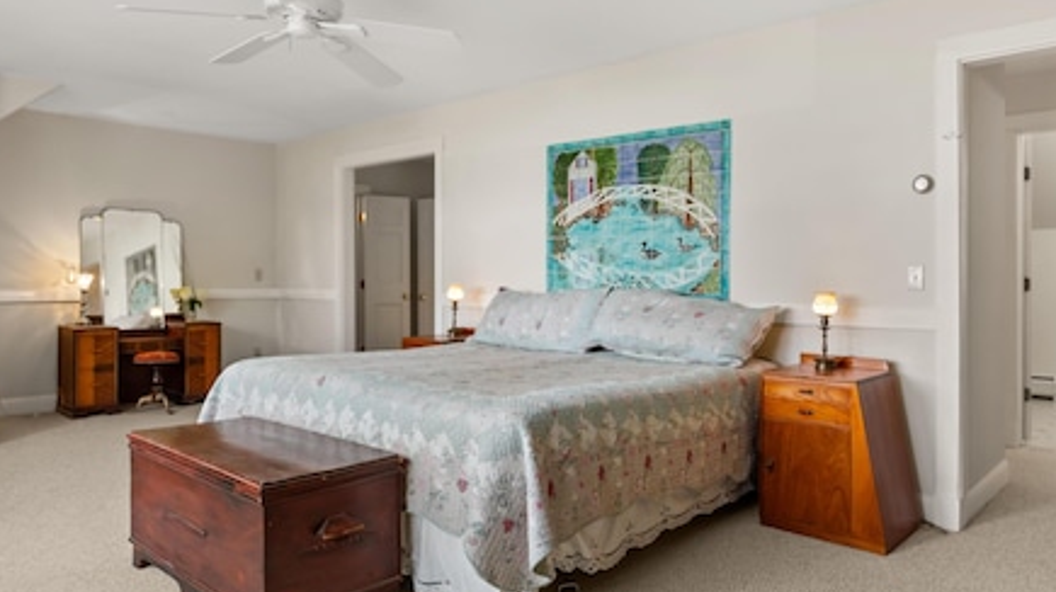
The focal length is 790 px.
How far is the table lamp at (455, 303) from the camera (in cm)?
551.2
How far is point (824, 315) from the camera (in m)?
3.668
